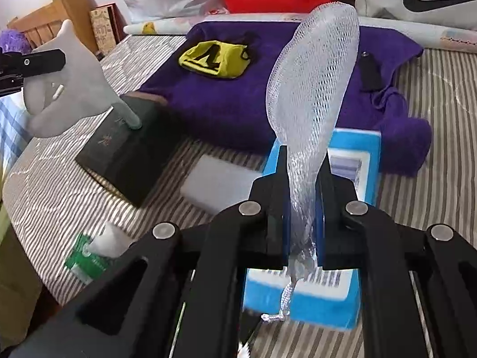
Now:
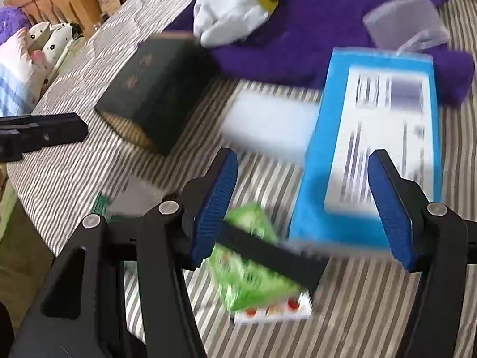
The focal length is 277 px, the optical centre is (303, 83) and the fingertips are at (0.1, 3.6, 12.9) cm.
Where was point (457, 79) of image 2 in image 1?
[410, 146]
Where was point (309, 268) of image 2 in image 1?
[246, 322]
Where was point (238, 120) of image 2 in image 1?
[196, 184]
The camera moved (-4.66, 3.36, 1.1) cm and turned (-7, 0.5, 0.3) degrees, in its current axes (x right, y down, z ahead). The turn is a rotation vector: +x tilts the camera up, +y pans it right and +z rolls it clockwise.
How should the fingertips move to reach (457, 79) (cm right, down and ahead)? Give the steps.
Match in image 1: (410, 146)
Lens distortion: too large to triangulate
Depth ~ 22.9 cm
Right of the camera ~ 14.4 cm
Down from the camera ~ -0.4 cm
Offset = (right, down, depth) - fingertips = (14.4, -0.4, 22.9) - (0.1, 3.6, 12.9) = (14.3, -4.0, 10.0) cm
Between the fingers? no
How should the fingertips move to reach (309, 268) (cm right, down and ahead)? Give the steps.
Match in image 1: (246, 322)
Lens distortion: too large to triangulate
Depth ~ 15.1 cm
Right of the camera ~ 0.4 cm
Down from the camera ~ 12.0 cm
Offset = (right, down, depth) - fingertips = (0.4, 12.0, 15.1) - (0.1, 3.6, 12.9) = (0.3, 8.4, 2.2) cm
Between the fingers? no
